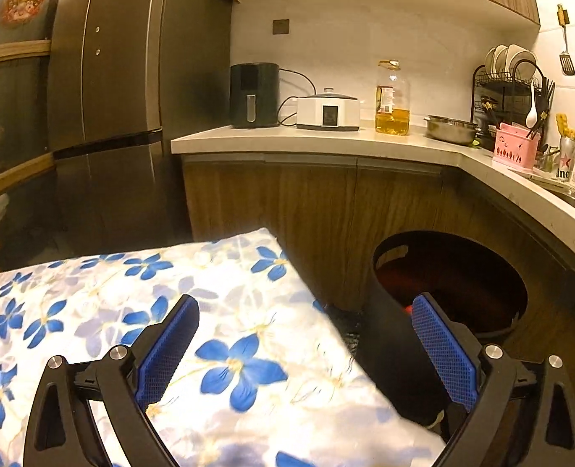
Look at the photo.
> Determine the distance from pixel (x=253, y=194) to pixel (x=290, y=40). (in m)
approximately 0.859 m
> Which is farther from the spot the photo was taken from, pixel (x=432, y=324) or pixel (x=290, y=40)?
pixel (x=290, y=40)
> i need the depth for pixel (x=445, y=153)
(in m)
approximately 0.665 m
